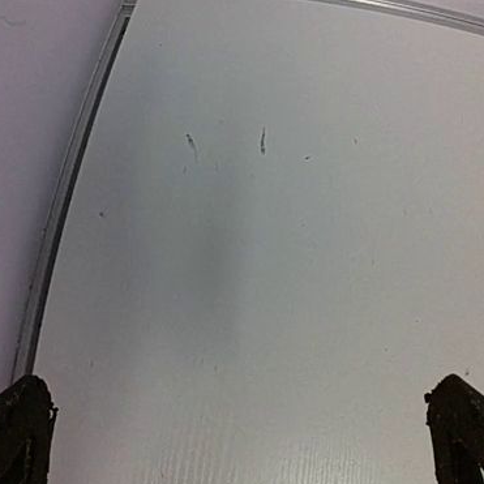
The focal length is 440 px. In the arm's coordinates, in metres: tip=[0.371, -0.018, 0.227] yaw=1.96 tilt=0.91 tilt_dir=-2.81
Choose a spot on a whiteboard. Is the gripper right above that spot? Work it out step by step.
Whiteboard: at (341, 206)
Going straight down, the gripper lands at: (222, 389)
Gap right in the picture ≈ 0.095 m
Gap up in the picture ≈ 0.145 m
Picture right, in the arm's axes = (cos(yaw), sin(yaw)) = (cos(1.96), sin(1.96)) = (-0.379, 0.925)
Picture up, in the arm's axes = (-sin(yaw), cos(yaw)) = (-0.925, -0.379)
Move = gap right × picture right + gap up × picture up = 0.095 × (-0.379, 0.925) + 0.145 × (-0.925, -0.379) = (-0.170, 0.033) m
Target = tip + move = (0.371, -0.018) + (-0.170, 0.033) = (0.201, 0.015) m
Distance to move = √((-0.170)² + 0.033²) = 0.173 m
Lined up (within 0.02 m)? 0.173 ≥ 0.02, so no
